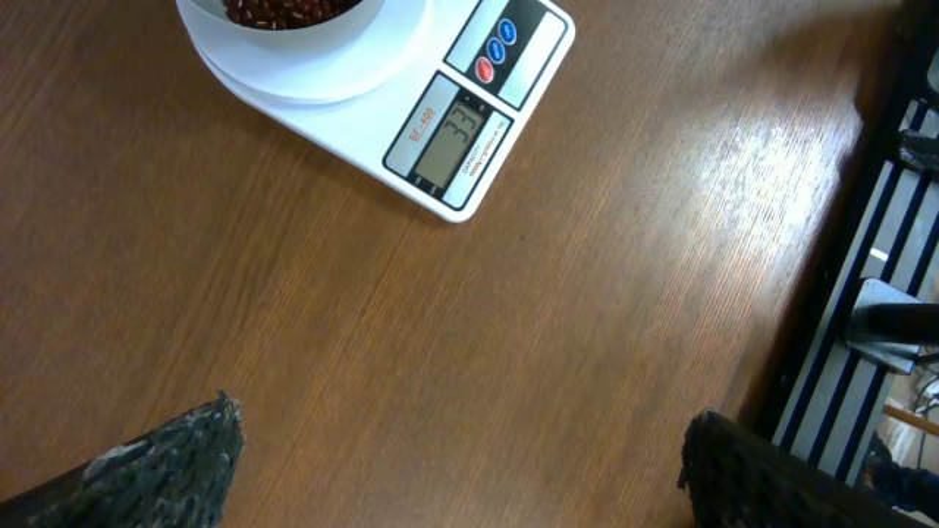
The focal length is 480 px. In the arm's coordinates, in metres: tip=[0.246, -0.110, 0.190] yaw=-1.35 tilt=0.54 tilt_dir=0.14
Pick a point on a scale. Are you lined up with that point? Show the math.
Scale: pixel (413, 96)
Going straight down, the gripper lands at: (451, 346)
Error right in the picture ~ -0.025 m
Error up in the picture ~ 0.148 m
Picture right, in the arm's axes = (cos(yaw), sin(yaw)) = (cos(-1.35), sin(-1.35)) = (0.219, -0.976)
Picture up, in the arm's axes = (-sin(yaw), cos(yaw)) = (0.976, 0.219)
Move = error right * picture right + error up * picture up = -0.025 * (0.219, -0.976) + 0.148 * (0.976, 0.219) = (0.139, 0.057) m
Goal = tip + move = (0.246, -0.110) + (0.139, 0.057) = (0.385, -0.053) m
Length of the move = sqrt(0.139**2 + 0.057**2) = 0.150 m
Lined up (within 0.02 m)? 0.150 >= 0.02, so no
